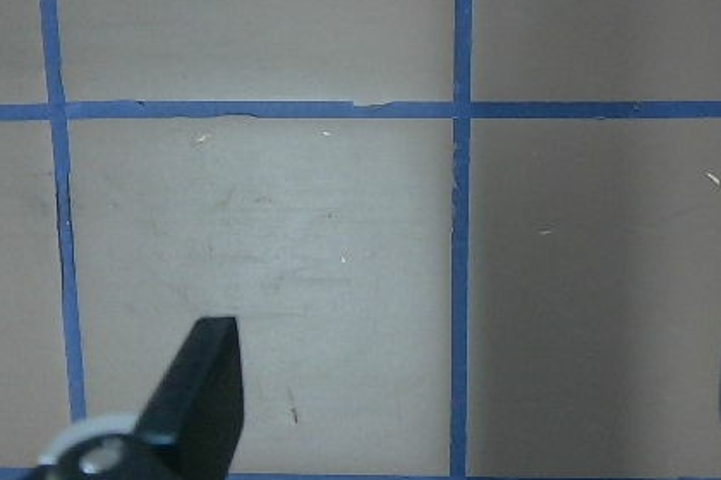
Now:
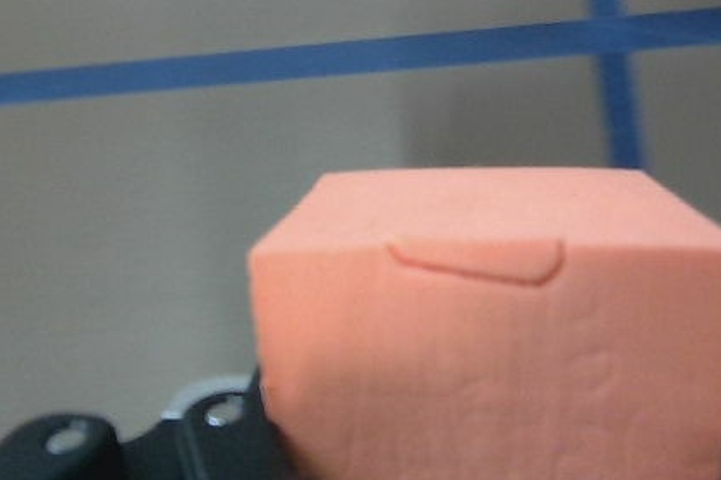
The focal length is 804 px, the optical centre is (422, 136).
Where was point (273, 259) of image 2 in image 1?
out of view
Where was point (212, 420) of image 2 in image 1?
on the gripper
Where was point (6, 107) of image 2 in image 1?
out of view
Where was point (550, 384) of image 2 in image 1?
out of view
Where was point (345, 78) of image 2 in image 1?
out of view
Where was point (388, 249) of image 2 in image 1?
out of view
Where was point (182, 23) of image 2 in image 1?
out of view
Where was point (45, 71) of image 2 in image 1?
out of view
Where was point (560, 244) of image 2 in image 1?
out of view
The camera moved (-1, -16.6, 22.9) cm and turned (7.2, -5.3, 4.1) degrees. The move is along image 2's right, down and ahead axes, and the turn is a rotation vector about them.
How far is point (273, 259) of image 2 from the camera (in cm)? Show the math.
In image 1: out of view, so can't triangulate
Depth ≈ 10.1 cm
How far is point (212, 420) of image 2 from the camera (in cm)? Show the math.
In image 1: it moves with the camera, so can't triangulate
Depth ≈ 10.7 cm
